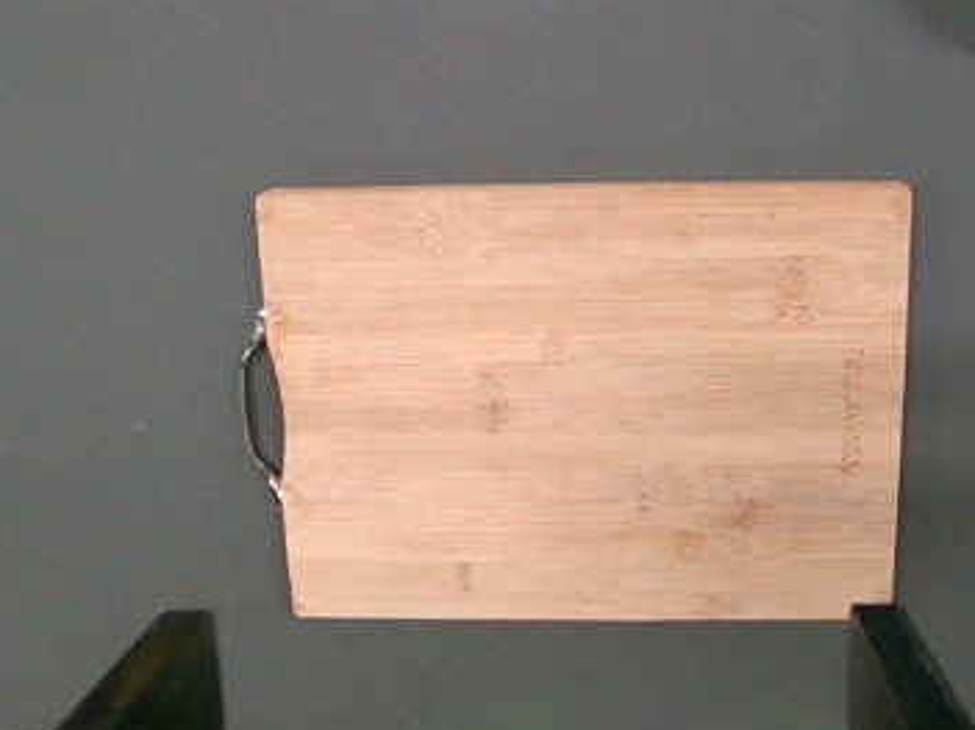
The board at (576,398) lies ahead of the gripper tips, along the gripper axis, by 40 centimeters.
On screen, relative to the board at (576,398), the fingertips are lower.
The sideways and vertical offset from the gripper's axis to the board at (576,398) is 1 centimeter to the left and 4 centimeters down.
